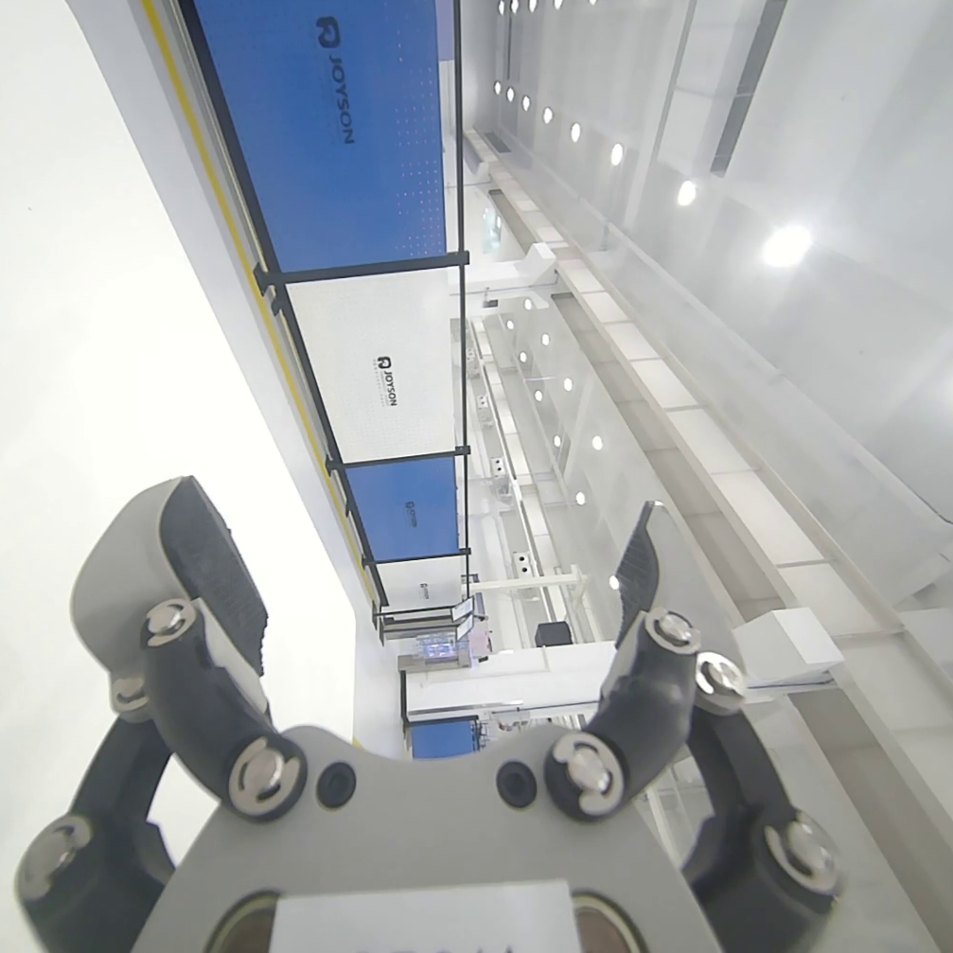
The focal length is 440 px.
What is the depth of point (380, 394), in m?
2.64
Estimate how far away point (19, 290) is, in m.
0.24
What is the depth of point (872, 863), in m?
2.29
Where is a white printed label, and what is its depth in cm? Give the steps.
Position in the image: (498, 916)
Edges: (275, 917), (573, 917)
Apparent size = 573 - 275 = 298 px
Real size ≈ 3.3 cm
Depth = focal length * real size / apparent size = 440 * 3.3 / 298 = 4.9 cm
